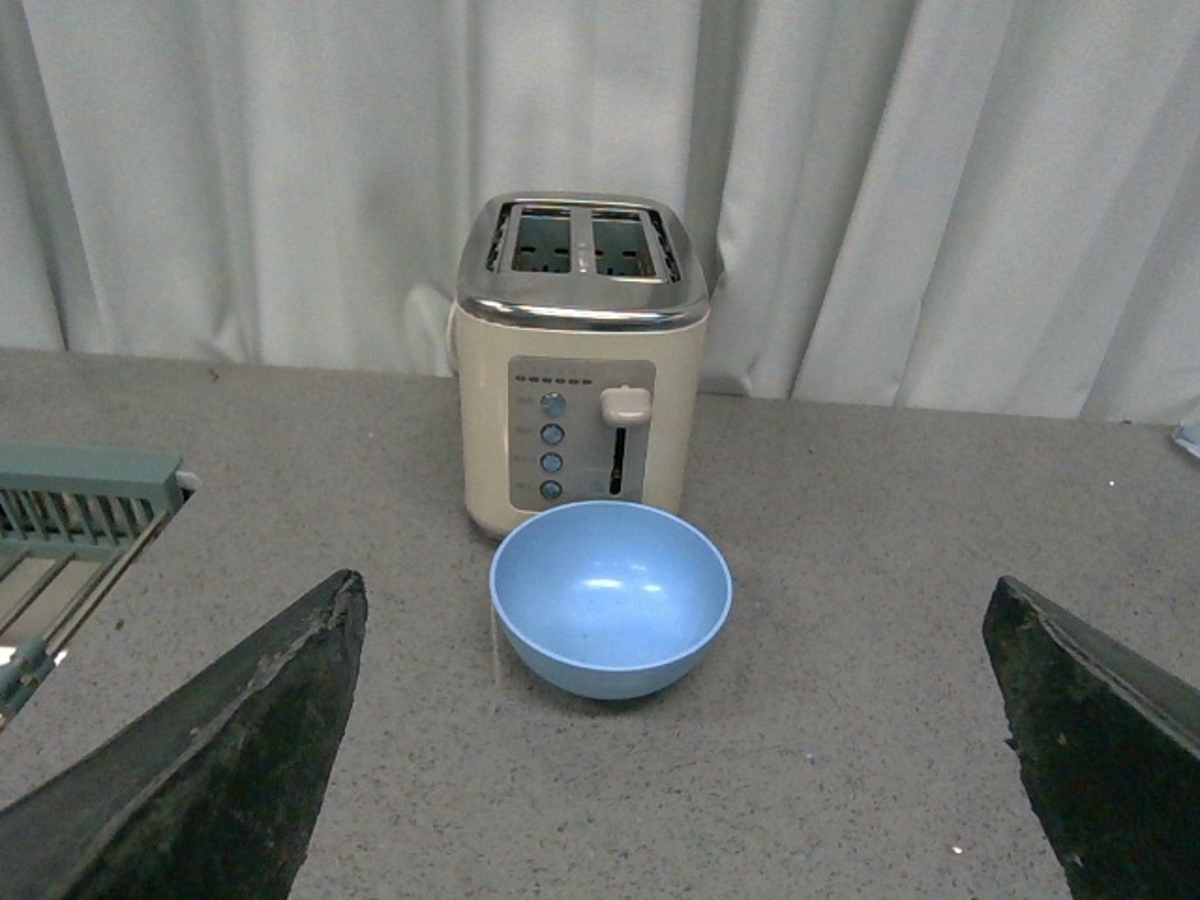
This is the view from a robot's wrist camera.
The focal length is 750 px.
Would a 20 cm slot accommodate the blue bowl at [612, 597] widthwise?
Yes.
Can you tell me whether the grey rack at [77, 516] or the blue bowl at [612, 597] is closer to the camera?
The blue bowl, it seems.
